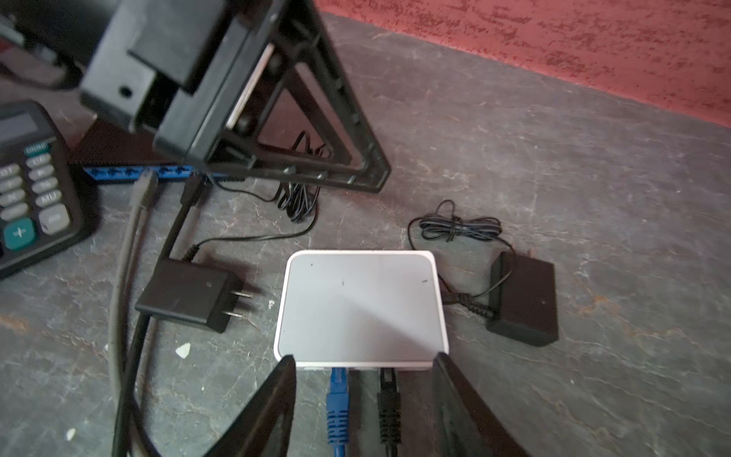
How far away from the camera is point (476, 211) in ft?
0.76

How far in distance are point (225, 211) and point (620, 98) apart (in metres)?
0.48

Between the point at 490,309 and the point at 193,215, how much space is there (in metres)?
0.25

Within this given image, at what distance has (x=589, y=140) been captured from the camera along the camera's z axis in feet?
0.94

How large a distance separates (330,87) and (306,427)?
170 millimetres

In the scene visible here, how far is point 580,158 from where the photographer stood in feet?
0.89

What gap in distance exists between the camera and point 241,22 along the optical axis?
7.6 cm

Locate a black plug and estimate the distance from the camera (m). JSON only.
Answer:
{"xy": [389, 392], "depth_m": 0.145}

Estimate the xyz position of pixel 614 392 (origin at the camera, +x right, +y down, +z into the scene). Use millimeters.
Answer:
(160, 101, 162)

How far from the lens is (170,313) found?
15.7cm

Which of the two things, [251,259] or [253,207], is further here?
[253,207]

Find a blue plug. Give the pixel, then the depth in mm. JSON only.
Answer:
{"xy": [338, 389], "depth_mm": 147}

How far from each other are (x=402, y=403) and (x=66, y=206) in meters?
0.29

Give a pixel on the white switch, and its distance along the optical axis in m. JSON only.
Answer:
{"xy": [361, 308], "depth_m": 0.162}

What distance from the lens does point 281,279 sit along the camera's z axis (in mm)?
196

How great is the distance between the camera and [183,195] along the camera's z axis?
216 millimetres

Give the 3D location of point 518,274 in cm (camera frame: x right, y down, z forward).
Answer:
(10.7, 3.4, 17.5)

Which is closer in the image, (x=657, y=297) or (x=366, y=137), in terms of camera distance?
(x=366, y=137)

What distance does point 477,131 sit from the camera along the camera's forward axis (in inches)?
11.40

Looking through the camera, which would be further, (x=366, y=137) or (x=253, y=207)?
(x=253, y=207)
